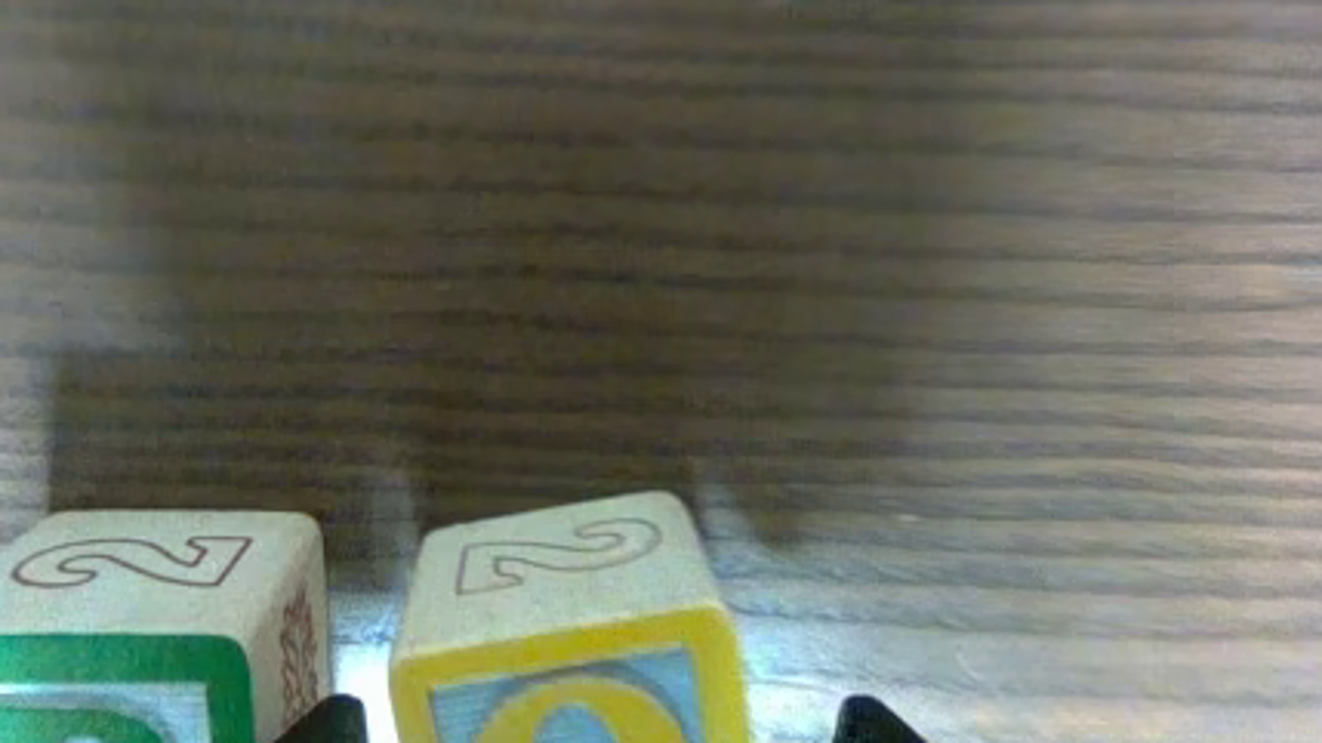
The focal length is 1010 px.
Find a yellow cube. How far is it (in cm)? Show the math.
Location: (565, 658)
Edges: (398, 732), (741, 674)
Size in the image = √((741 − 398)² + (732 − 674)²) = 348 px
Real size ≈ 3.0 cm
Distance from the camera = focal length × real size / size in the image = 1010 × 3.0 / 348 = 8.7 cm
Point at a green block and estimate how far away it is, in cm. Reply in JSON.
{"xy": [72, 738], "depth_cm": 8.3}
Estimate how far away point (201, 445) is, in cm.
10.9
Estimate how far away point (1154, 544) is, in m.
0.118
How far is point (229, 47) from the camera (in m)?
0.099
